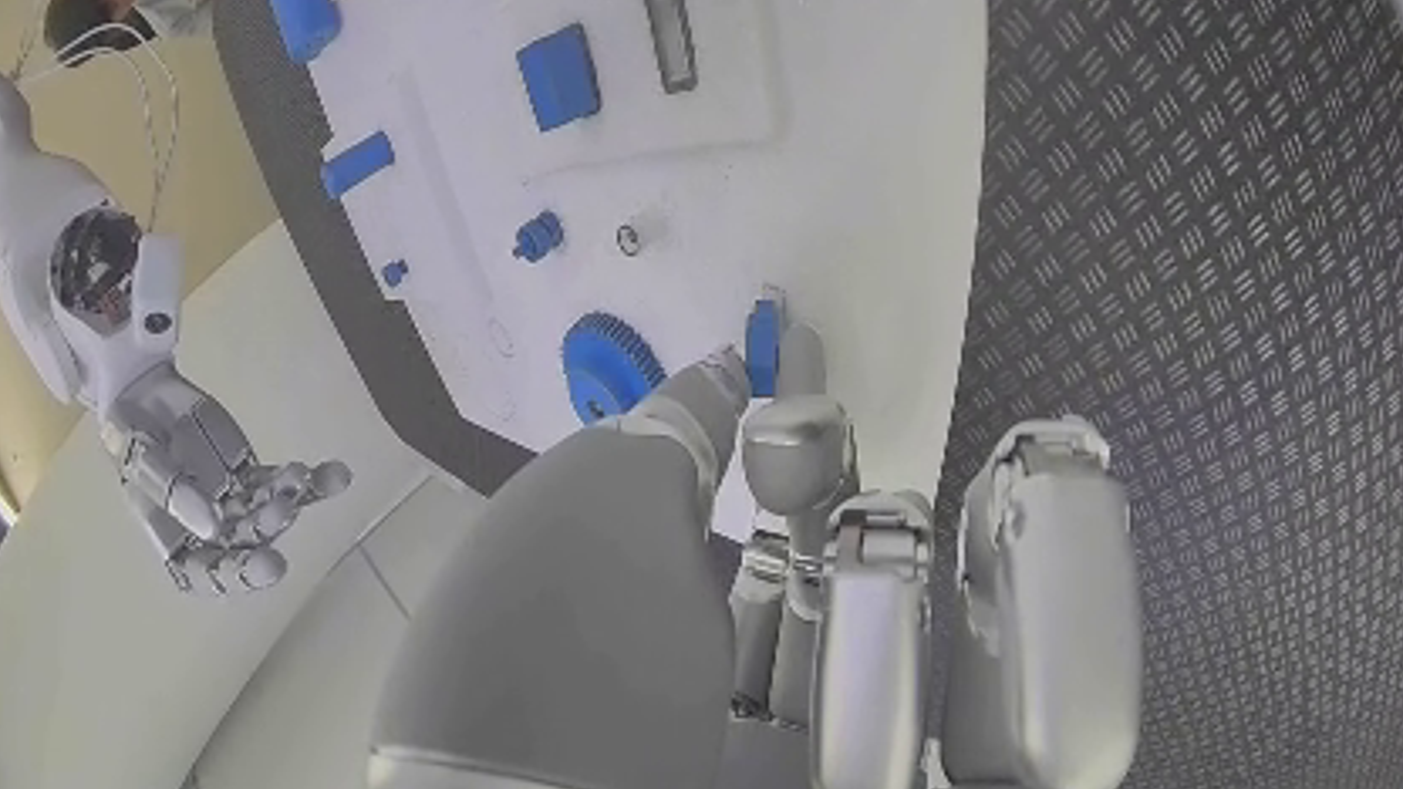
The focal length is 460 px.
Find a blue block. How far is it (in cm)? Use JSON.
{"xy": [558, 69], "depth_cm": 11.2}
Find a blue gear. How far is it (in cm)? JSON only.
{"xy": [608, 362], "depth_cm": 19.0}
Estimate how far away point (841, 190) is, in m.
0.109
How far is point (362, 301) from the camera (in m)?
0.403
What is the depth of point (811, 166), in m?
0.110
